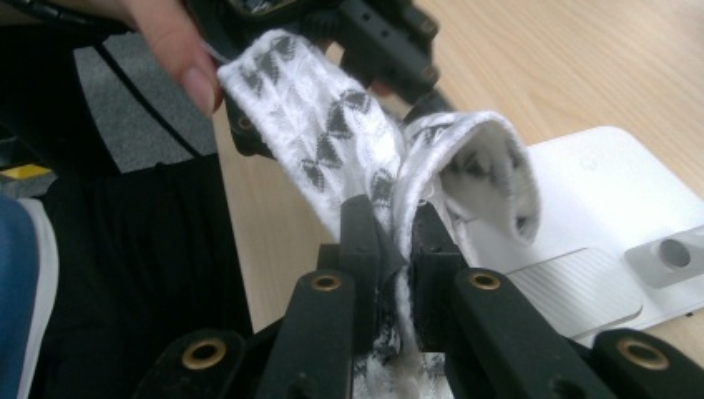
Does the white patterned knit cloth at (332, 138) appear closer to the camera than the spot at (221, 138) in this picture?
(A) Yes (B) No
(A)

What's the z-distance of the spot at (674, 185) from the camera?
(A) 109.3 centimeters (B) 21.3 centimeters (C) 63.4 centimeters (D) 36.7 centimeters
(B)

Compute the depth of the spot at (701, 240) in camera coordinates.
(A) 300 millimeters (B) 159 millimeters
(B)

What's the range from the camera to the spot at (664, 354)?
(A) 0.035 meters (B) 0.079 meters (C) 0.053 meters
(C)

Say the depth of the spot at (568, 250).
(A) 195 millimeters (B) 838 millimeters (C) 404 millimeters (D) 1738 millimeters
(A)

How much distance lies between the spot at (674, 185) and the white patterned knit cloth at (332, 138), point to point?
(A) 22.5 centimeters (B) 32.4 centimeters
(A)

